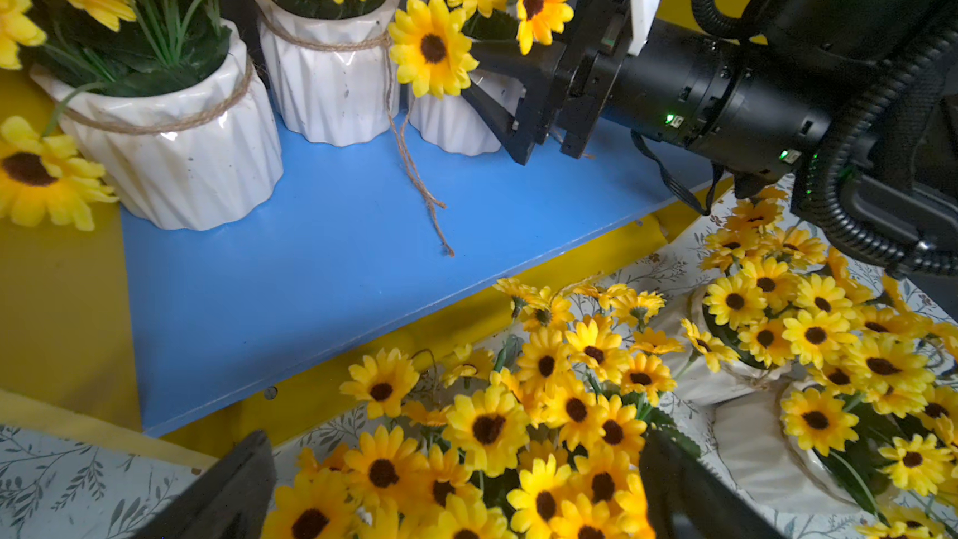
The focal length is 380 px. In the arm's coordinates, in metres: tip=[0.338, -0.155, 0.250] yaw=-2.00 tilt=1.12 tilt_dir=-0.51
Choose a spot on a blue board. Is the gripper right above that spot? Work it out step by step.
Blue board: pixel (263, 295)
Spot straight below the gripper: (420, 487)
Gap right in the image ≈ -0.091 m
Gap up in the image ≈ 0.081 m
Image right, in the arm's axes = (cos(yaw), sin(yaw)) = (cos(-2.00), sin(-2.00)) = (-0.416, -0.909)
Image up, in the arm's axes = (-sin(yaw), cos(yaw)) = (0.909, -0.416)
Move = gap right × image right + gap up × image up = -0.091 × (-0.416, -0.909) + 0.081 × (0.909, -0.416) = (0.111, 0.049) m
Goal = tip + move = (0.338, -0.155) + (0.111, 0.049) = (0.449, -0.106) m
Distance to move = √(0.111² + 0.049²) = 0.121 m
Lined up (within 0.02 m)? 0.121 ≥ 0.02, so no
